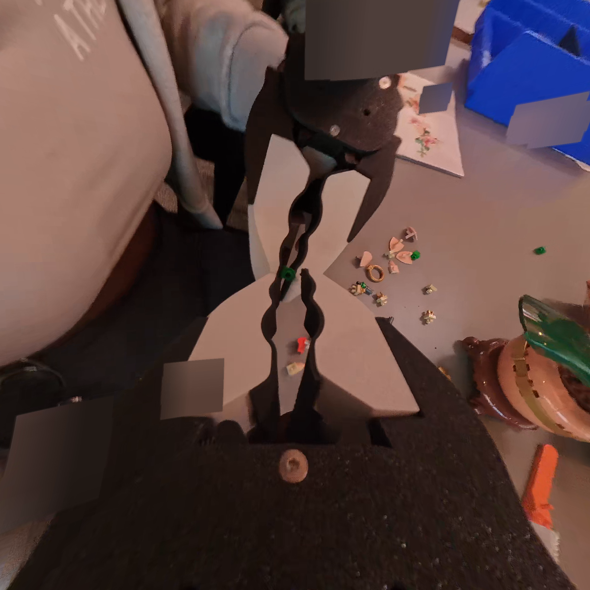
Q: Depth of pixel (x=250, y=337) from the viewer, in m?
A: Around 0.084 m.
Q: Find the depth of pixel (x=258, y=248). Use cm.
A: Around 14.5 cm.
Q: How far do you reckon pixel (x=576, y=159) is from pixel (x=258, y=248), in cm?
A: Around 62.8 cm.
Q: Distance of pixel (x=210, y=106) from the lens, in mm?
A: Around 254 mm.
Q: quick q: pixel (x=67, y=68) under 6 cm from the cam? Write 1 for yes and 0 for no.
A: 0
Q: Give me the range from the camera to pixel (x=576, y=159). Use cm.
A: Around 43.5 cm.
